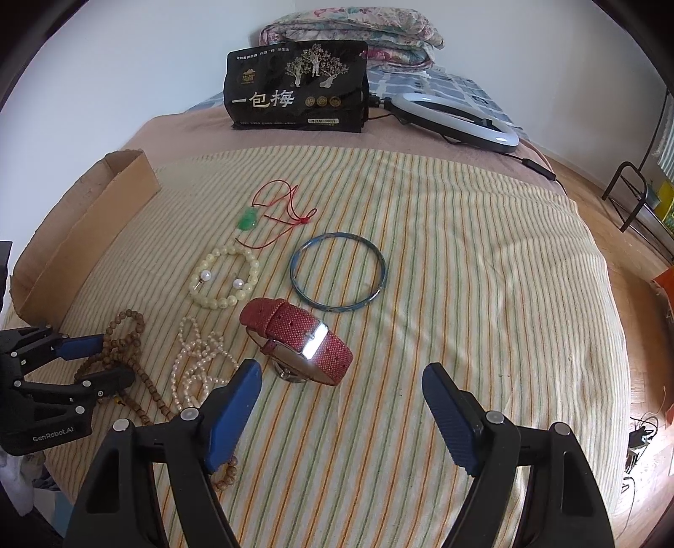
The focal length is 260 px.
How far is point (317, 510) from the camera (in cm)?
10.8
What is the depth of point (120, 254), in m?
0.211
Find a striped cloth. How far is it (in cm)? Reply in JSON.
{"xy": [464, 253], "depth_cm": 20.1}
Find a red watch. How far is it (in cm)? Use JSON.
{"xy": [295, 337], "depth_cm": 11.2}
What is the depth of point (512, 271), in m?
0.191
